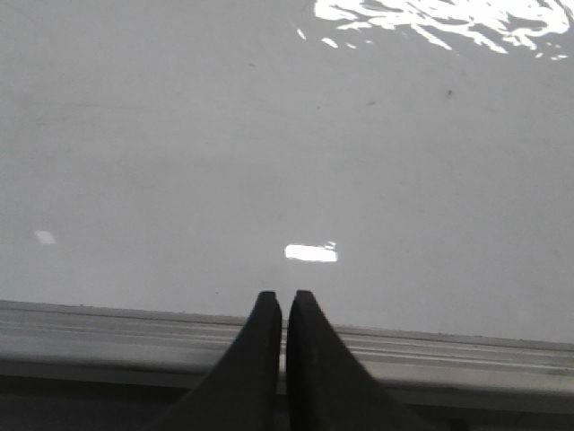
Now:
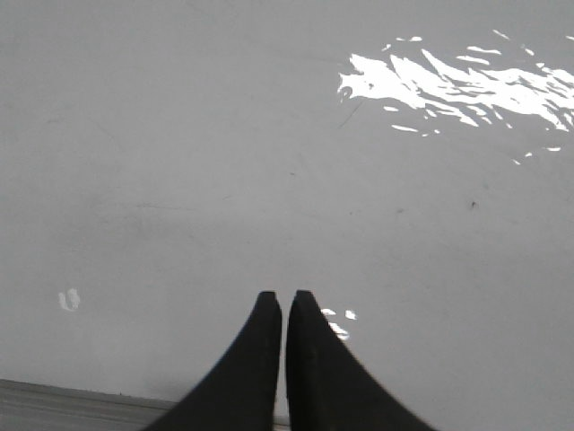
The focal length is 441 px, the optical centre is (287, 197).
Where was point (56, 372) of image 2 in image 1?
[2, 286]
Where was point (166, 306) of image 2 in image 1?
[119, 213]
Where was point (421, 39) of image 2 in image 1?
out of view
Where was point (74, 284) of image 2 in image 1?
[14, 193]
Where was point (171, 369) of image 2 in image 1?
[130, 277]
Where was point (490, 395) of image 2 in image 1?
[461, 287]
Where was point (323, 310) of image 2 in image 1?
[290, 211]
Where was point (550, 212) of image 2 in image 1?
[529, 99]
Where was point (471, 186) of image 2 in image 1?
[448, 73]
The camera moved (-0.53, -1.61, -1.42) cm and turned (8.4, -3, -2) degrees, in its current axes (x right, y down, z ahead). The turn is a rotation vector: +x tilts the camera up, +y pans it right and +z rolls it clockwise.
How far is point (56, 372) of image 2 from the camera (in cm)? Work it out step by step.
Match in image 1: (2, 286)
Lens distortion: small
With the camera's turn undone = (2, 286) rotated by (-8.4, 3, 2) degrees = (19, 342)
Disparity in x = 19 − 56 = -37 px
Pixels from centre = 19 − 287 = -268 px
Depth = (focal length × move right − pixels from centre × move ahead) ÷ disparity = (441 × (-0.53) − (-268) × (-1.42)) ÷ (-37) = (-233.73 − 380.56) ÷ (-37) = -614.29 ÷ (-37) = 16.6 cm
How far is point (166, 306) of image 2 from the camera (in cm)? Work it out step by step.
Match in image 1: (119, 213)
Lens distortion: small
With the camera's turn undone = (119, 213) rotated by (-8.4, 3, 2) degrees = (141, 272)
Disparity in y = 272 − 306 = -34 px
Pixels from centre = 272 − 197 = 75 px
Depth = (focal length × move down − pixels from centre × move ahead) ÷ disparity = (441 × (-1.61) − 75 × (-1.42)) ÷ (-34) = (-710.01 − (-106.5)) ÷ (-34) = -603.51 ÷ (-34) = 17.8 cm
